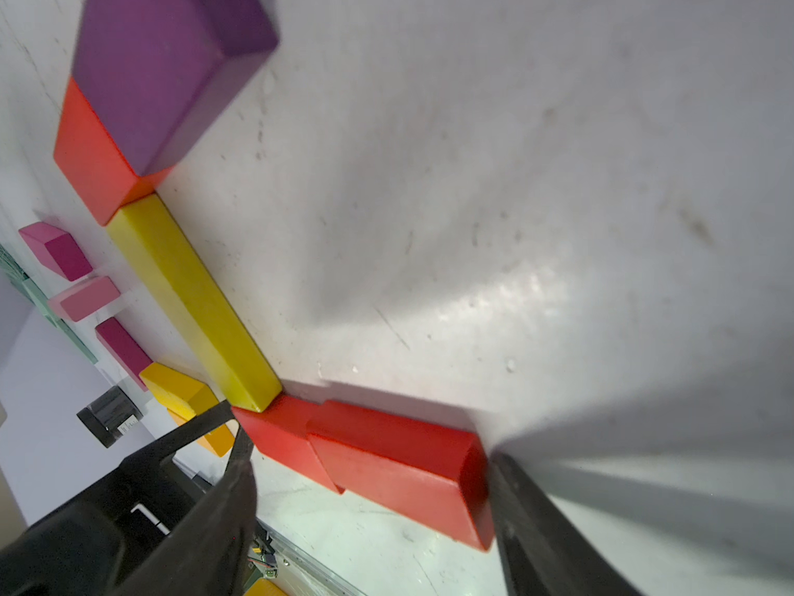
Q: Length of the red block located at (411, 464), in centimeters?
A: approximately 6.1 centimeters
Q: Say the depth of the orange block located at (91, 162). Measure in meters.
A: approximately 0.113 meters
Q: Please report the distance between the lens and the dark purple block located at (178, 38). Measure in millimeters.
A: approximately 62 millimeters
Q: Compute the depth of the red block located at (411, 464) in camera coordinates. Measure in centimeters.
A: approximately 9.5 centimeters
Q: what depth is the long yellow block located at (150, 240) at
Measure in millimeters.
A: approximately 126 millimeters
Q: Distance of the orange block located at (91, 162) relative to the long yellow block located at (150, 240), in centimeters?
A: approximately 2.8 centimeters
